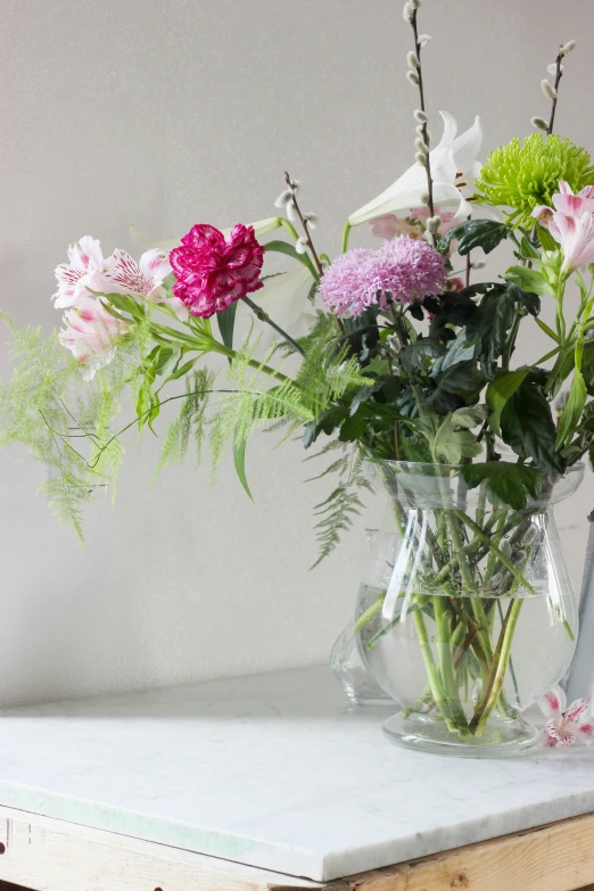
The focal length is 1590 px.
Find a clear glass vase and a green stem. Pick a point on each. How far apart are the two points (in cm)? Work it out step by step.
Clear glass vase: pixel (465, 609), depth ≈ 135.2 cm
Green stem: pixel (448, 663), depth ≈ 135.6 cm
Difference in the image plane ≈ 4.9 cm
Depth difference = 135.6 − 135.2 = 0.4 cm
Total distance = √(difference in the image plane² + depth difference²) = √(4.9² + 0.4²) = 4.9 cm
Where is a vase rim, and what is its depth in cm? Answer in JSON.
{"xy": [460, 467], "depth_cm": 132.9}
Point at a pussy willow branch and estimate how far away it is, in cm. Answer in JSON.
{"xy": [422, 109], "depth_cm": 133.1}
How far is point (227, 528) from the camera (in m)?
1.686
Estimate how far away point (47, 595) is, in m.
1.544
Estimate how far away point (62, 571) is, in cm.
155.5
